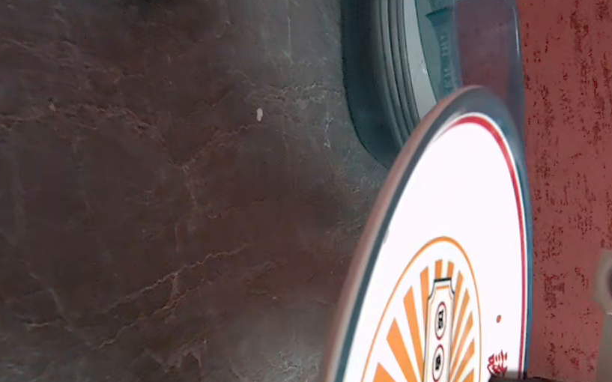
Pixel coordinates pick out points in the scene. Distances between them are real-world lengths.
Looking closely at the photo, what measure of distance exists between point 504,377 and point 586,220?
1.770 ft

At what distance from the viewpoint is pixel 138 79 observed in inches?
8.04

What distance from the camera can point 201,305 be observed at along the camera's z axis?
21.7 centimetres

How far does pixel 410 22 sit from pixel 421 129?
0.26 metres

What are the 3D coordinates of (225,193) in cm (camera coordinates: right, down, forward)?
(-3.9, 0.3, 24.2)

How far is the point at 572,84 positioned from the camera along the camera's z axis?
2.291ft

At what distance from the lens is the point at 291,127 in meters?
0.31

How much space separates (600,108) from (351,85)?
0.45 metres

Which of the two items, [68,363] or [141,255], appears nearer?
[68,363]

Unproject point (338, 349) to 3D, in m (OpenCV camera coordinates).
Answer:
(0.005, 0.024, 0.079)

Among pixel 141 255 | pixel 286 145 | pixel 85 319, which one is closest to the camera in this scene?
pixel 85 319

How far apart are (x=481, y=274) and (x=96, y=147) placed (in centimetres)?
14.3

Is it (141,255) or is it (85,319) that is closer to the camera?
(85,319)

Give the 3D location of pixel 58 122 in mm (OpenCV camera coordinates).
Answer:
(-82, -20, 170)

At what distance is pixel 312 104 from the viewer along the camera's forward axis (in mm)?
335

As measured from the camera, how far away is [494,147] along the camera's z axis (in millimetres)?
168

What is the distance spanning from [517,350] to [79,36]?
20.9cm

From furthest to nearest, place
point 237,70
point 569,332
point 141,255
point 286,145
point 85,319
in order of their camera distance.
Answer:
point 569,332
point 286,145
point 237,70
point 141,255
point 85,319

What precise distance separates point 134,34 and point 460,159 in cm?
13.3

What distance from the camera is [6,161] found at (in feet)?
0.50

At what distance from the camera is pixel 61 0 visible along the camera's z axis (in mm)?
179

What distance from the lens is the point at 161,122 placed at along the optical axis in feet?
0.70

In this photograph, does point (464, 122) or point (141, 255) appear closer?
point (464, 122)
